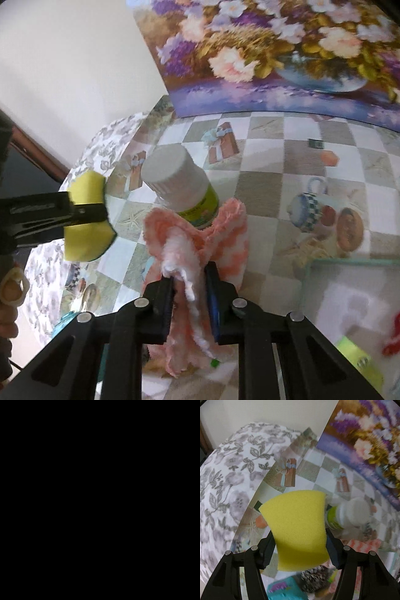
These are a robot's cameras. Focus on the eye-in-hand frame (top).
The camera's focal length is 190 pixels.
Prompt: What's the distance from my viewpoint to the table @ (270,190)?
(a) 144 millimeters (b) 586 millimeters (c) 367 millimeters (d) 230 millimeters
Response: d

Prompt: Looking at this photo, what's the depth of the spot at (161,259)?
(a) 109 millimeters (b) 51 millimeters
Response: a

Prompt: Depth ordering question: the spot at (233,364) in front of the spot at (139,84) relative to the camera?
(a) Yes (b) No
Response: a

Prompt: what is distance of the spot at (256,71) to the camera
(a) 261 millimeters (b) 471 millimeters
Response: a

